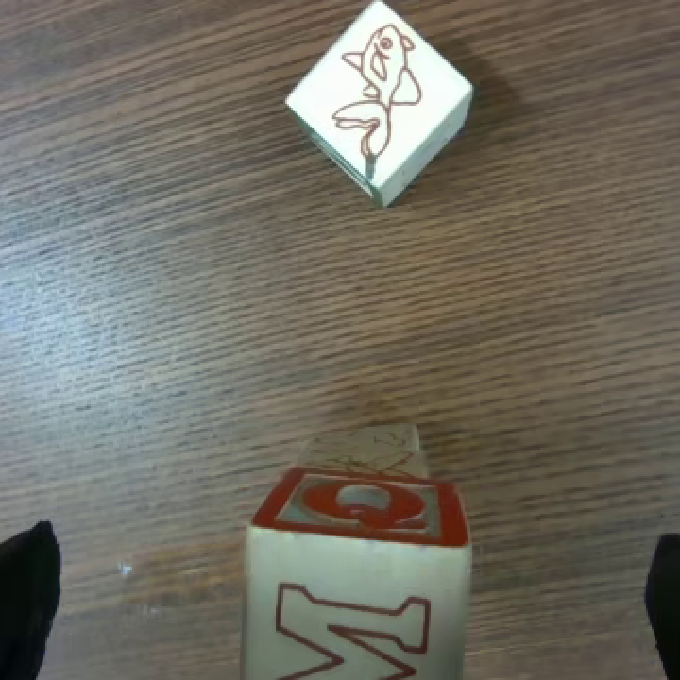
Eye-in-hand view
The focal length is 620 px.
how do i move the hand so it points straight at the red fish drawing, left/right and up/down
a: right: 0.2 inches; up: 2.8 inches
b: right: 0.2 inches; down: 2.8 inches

a

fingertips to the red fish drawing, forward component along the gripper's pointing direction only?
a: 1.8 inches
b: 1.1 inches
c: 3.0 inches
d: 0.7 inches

c

